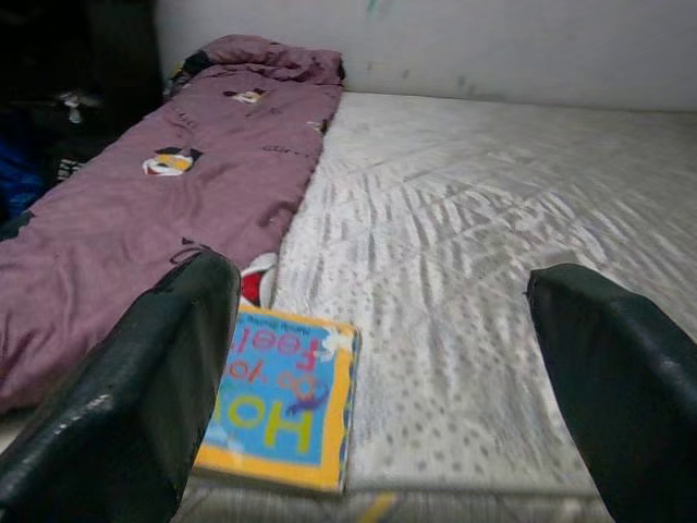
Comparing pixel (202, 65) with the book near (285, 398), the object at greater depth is pixel (202, 65).
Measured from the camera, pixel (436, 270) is 593 mm away.
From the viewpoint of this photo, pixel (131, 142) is 904 mm away.
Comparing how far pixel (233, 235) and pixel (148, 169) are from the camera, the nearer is pixel (233, 235).
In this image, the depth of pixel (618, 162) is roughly 1008 mm.
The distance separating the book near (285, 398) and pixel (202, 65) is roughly 1252 mm.
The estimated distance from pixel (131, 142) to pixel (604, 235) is 899 mm.
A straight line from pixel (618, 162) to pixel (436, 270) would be 691 mm long.
